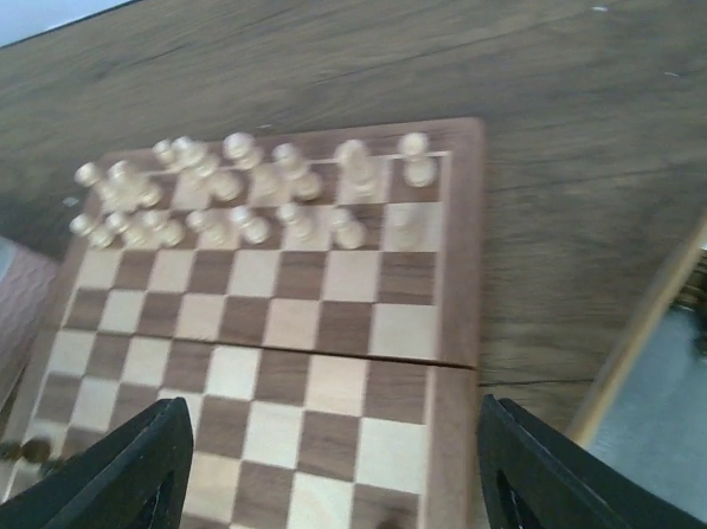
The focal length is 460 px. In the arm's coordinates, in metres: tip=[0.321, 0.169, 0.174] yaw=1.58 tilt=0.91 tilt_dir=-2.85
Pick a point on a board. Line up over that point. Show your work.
Board: at (326, 350)
Where the gripper would land: (432, 452)
Gap right in the picture ≈ -0.051 m
Gap up in the picture ≈ 0.050 m
Picture right, in the arm's axes = (cos(yaw), sin(yaw)) = (cos(1.58), sin(1.58)) = (-0.009, 1.000)
Picture up, in the arm's axes = (-sin(yaw), cos(yaw)) = (-1.000, -0.009)
Move = gap right × picture right + gap up × picture up = -0.051 × (-0.009, 1.000) + 0.050 × (-1.000, -0.009) = (-0.050, -0.051) m
New position = tip + move = (0.321, 0.169) + (-0.050, -0.051) = (0.271, 0.118) m
Distance to move = √((-0.050)² + (-0.051)²) = 0.071 m
Lined up to begin with (within 0.02 m)? 0.071 ≥ 0.02, so no
